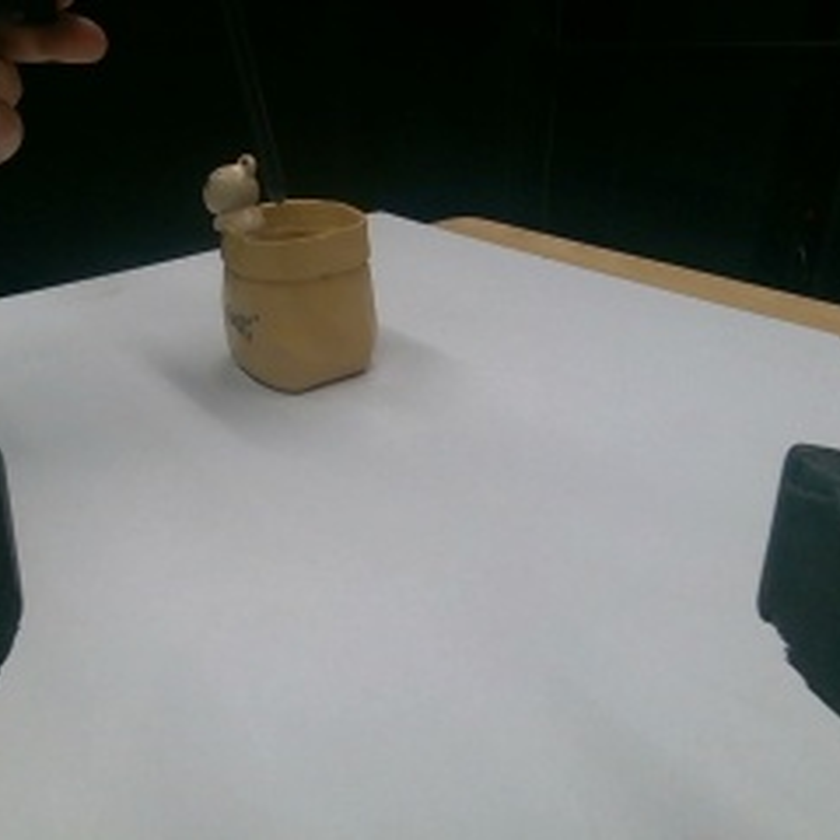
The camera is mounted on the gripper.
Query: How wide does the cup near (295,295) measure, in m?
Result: roughly 0.072 m
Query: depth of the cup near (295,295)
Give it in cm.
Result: roughly 35.2 cm
